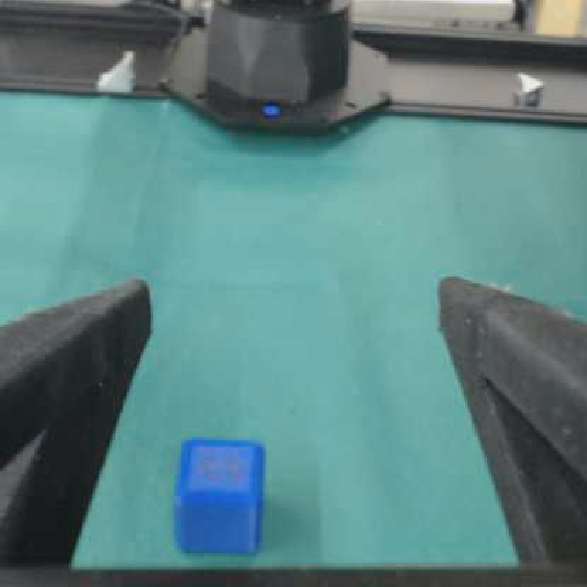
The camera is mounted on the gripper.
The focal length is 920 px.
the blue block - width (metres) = 0.039
